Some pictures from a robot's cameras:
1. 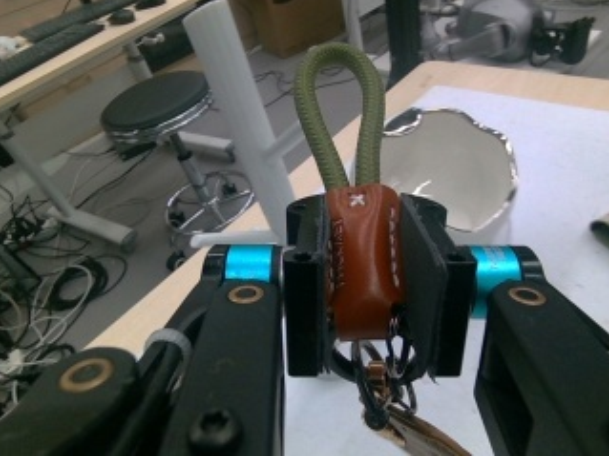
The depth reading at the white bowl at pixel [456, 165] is 36 centimeters.
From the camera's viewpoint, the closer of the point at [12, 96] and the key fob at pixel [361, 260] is the key fob at pixel [361, 260].
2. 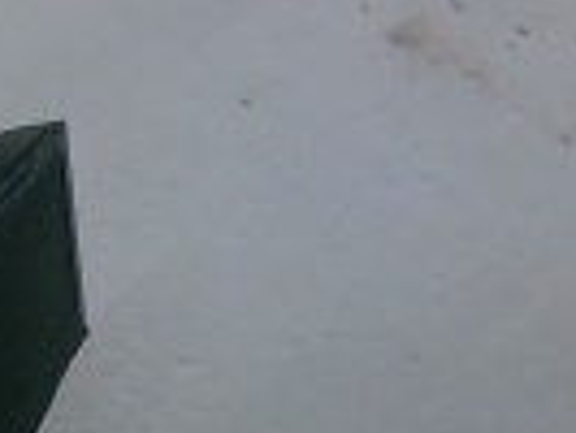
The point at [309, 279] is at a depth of 17 centimeters.
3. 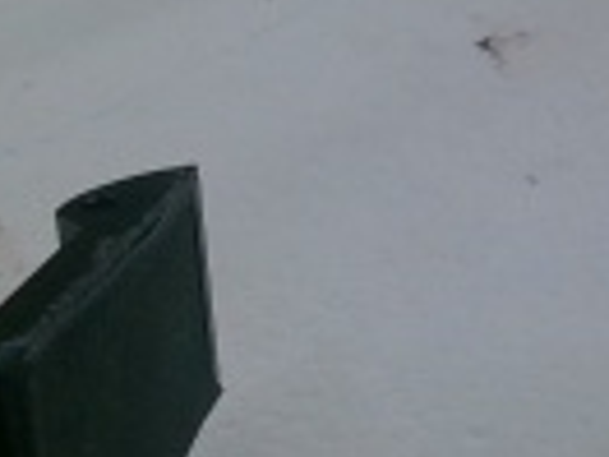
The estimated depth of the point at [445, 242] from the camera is 19 centimeters.
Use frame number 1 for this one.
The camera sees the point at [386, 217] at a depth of 10 centimeters.
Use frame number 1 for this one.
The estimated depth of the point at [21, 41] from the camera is 138 centimeters.
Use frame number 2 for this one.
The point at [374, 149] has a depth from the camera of 19 centimeters.
